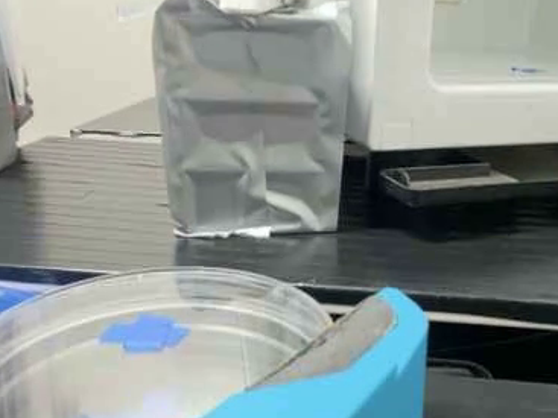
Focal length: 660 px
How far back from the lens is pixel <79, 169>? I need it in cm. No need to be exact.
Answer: It's about 49 cm away.
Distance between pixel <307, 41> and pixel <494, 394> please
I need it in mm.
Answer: Around 197 mm, point to point.
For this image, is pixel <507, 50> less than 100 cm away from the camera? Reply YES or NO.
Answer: YES
